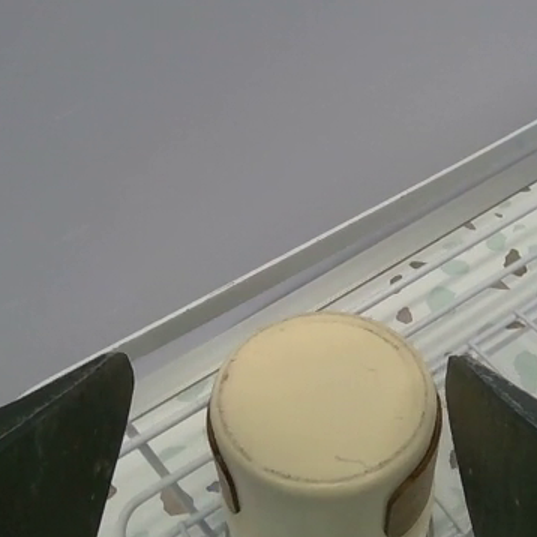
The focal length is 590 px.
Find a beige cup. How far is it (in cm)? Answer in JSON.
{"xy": [324, 458], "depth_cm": 15.0}
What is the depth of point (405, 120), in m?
0.335
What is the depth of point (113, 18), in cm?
21.5
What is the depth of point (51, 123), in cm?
22.5
